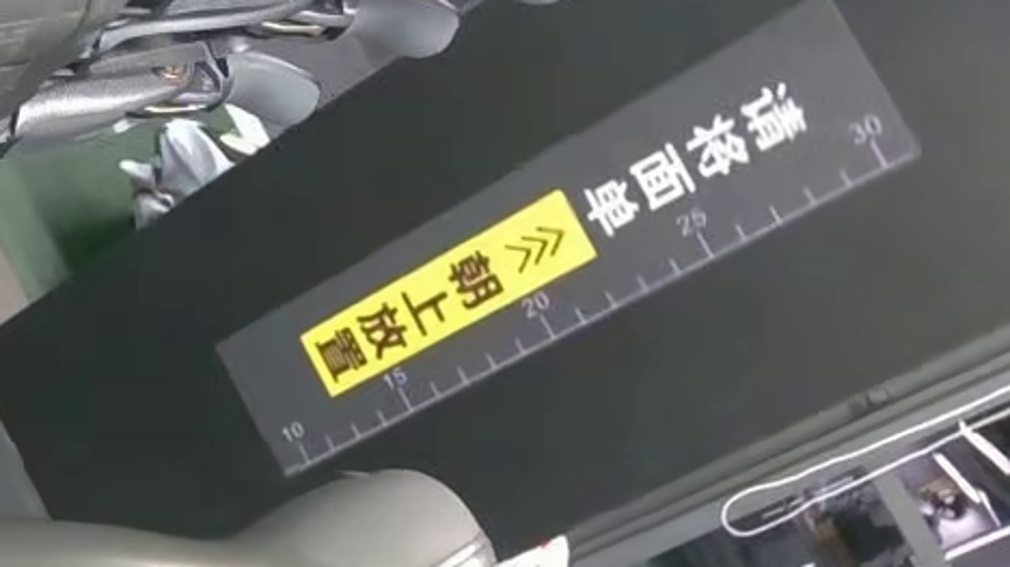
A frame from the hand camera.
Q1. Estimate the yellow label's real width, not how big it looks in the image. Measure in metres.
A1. 0.02m

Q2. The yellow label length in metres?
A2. 0.10m

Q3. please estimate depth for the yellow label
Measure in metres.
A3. 0.28m

